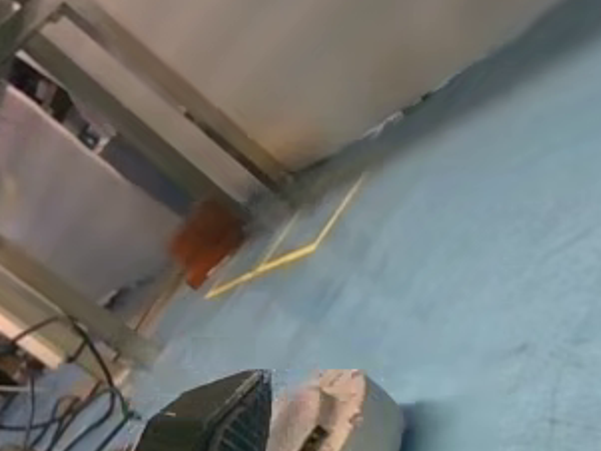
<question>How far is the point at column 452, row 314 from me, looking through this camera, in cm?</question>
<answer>40.3 cm.</answer>
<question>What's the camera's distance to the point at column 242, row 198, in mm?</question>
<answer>1152 mm.</answer>
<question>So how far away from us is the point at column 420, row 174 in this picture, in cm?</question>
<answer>61.0 cm.</answer>
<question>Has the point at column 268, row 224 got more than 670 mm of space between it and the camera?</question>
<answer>Yes.</answer>
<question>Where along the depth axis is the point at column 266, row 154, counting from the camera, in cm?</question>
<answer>110.4 cm.</answer>
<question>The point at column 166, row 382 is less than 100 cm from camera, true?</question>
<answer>Yes.</answer>
